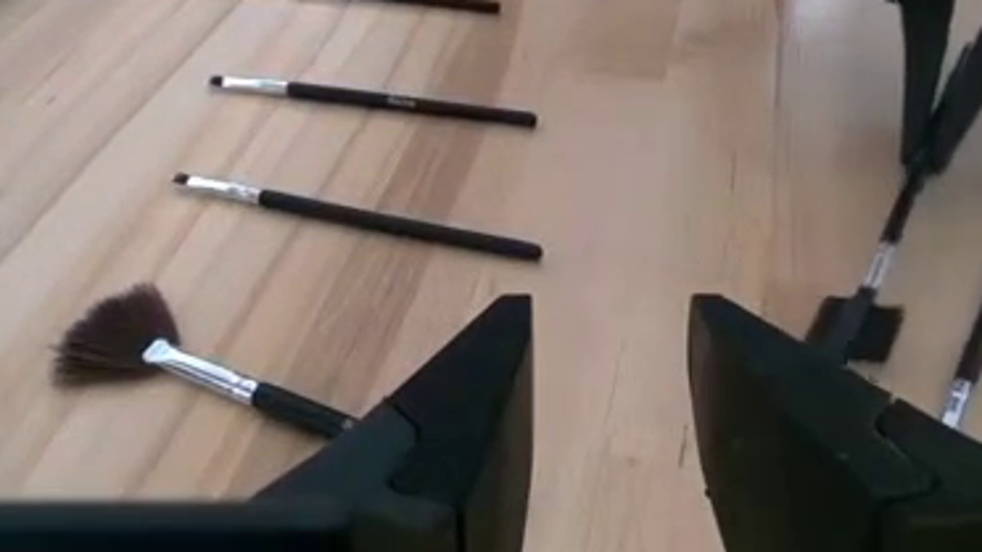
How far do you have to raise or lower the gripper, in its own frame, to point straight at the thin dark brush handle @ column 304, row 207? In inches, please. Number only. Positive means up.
-2.1
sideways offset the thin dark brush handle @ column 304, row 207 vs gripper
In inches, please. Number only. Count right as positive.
-3.7
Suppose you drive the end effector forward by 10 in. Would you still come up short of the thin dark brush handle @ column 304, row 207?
Nope
